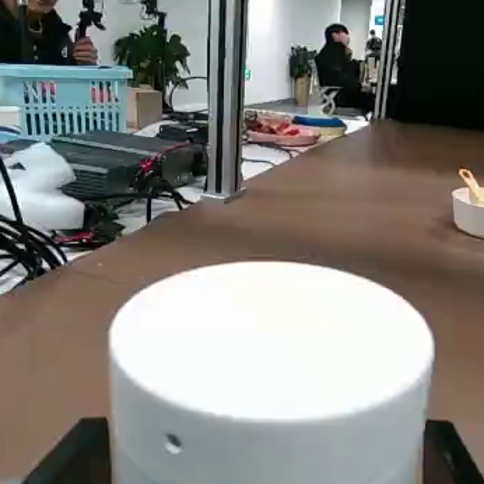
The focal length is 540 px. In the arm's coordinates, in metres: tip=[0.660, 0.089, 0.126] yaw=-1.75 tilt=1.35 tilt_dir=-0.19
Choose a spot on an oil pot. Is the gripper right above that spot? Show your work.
Oil pot: pixel (270, 411)
Where the gripper would land: below the image
Gap right in the image ≈ 0.003 m
Gap up in the image ≈ -0.062 m, ignoring height (the point only appears above the landing spot because of the viewpoint)
Image right, in the arm's axes = (cos(yaw), sin(yaw)) = (cos(-1.75), sin(-1.75)) = (-0.178, -0.984)
Image up, in the arm's axes = (-sin(yaw), cos(yaw)) = (0.984, -0.178)
Move = gap right · image right + gap up · image up = 0.003 · (-0.178, -0.984) + (-0.062) · (0.984, -0.178) = (-0.062, 0.008) m
Target = tip + move = (0.660, 0.089) + (-0.062, 0.008) = (0.598, 0.097) m
Length of the move = √((-0.062)² + 0.008²) = 0.063 m
Lined up (within 0.02 m)? 0.063 ≥ 0.02, so no
